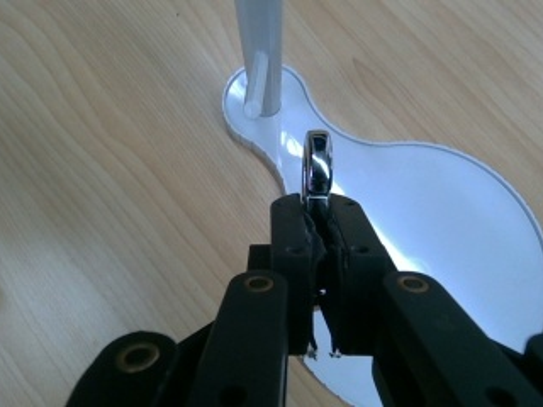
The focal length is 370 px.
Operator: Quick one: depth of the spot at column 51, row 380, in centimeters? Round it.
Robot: 23 centimeters.
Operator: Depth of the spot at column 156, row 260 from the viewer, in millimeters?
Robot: 242 millimeters.
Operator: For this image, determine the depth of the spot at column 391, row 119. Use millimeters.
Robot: 252 millimeters.
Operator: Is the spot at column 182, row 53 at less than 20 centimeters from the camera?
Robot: No.
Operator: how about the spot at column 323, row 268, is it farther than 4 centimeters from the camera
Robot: Yes.
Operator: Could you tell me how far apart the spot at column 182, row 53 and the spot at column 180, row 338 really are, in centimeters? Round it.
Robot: 20 centimeters.
